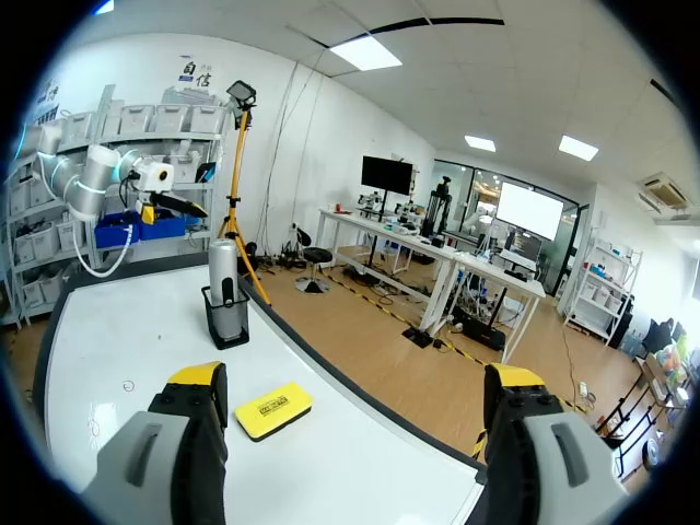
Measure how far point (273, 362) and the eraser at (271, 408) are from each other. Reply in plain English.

Around 0.12 meters.

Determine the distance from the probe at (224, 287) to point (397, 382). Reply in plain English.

The distance is about 1.32 meters.

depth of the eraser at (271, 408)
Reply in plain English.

Approximately 0.25 meters.

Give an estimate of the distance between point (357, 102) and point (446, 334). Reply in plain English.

Roughly 3.43 meters in a straight line.

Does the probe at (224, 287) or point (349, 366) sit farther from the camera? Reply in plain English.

Point (349, 366) is deeper.

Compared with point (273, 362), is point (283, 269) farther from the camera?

yep

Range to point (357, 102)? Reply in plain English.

Roughly 2.91 meters from the viewpoint.

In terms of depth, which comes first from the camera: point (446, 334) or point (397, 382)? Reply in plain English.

Looks like point (397, 382).

